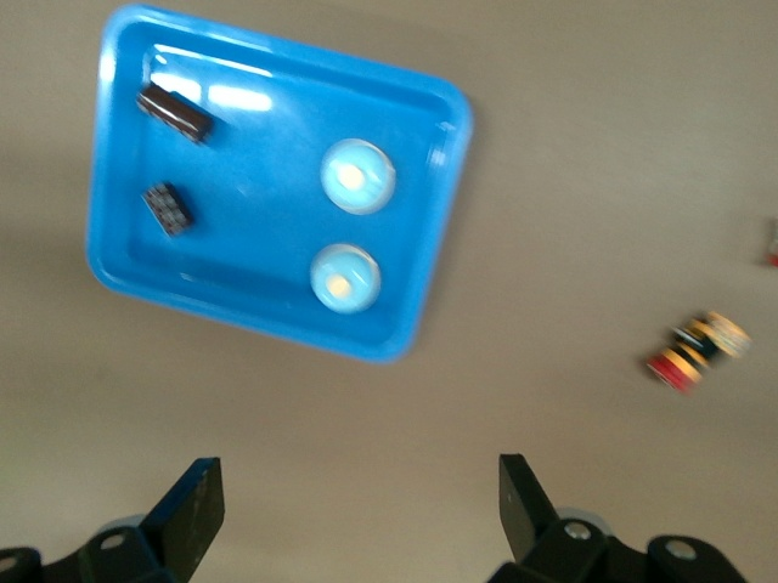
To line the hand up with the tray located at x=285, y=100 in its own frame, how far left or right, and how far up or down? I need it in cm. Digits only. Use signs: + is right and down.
(-9, -21)
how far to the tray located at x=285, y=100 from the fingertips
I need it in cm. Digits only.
37
